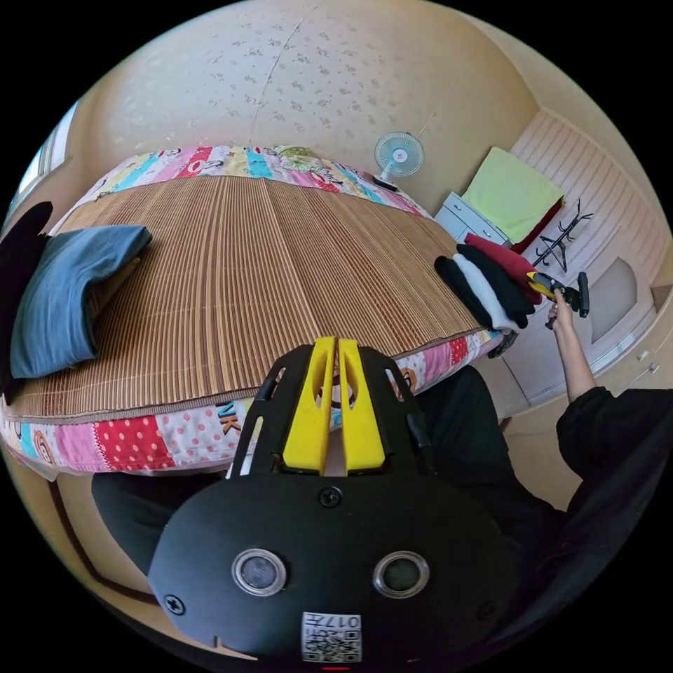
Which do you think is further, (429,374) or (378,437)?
(429,374)

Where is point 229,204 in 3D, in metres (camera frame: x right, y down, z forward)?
(-0.321, -0.408, 0.447)

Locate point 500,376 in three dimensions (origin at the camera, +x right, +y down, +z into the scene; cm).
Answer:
(170.4, 34.7, 164.6)

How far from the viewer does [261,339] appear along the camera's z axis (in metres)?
0.281

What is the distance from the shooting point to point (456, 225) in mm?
1828

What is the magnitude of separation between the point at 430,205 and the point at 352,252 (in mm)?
2306

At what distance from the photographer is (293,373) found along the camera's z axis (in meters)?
0.094

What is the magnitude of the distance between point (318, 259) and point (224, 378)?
338 mm

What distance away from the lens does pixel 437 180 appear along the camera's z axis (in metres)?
1.624

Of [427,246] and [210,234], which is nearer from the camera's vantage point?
[210,234]

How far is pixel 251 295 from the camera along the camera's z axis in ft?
1.034

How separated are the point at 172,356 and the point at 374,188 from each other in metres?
1.528

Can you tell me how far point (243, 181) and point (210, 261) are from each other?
533 mm

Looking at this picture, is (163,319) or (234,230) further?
(234,230)

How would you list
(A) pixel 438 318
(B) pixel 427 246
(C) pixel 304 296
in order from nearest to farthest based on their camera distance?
(C) pixel 304 296, (A) pixel 438 318, (B) pixel 427 246

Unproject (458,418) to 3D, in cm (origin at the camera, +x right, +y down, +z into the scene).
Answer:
(28.3, 17.7, 39.8)

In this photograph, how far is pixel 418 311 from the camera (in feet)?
1.563

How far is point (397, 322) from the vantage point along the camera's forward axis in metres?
0.423

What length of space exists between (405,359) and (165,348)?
41.0 centimetres

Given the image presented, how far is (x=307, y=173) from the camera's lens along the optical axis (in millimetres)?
886

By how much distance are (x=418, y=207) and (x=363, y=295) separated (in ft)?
4.556

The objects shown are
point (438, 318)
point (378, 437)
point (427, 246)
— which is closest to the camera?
point (378, 437)

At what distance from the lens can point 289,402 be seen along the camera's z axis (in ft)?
0.264
